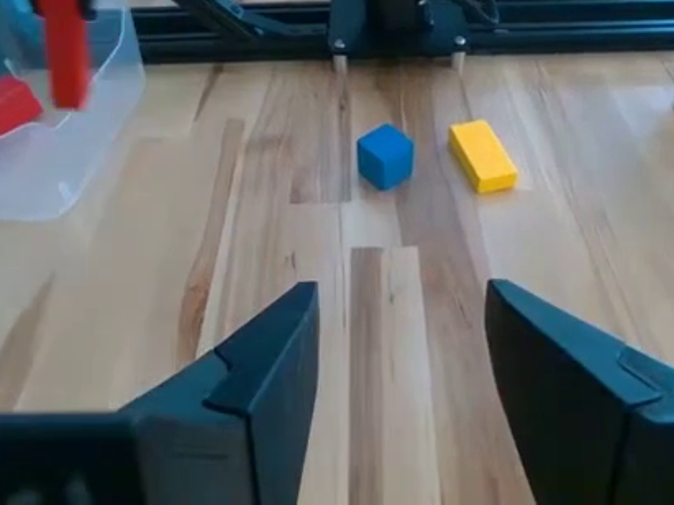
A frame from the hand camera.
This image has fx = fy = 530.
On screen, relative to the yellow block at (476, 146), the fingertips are lower.
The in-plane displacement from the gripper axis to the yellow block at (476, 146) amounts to 0.076 m to the right and 0.038 m down.
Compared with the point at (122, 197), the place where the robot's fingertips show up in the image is lower.
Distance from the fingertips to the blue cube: 0.273 m.
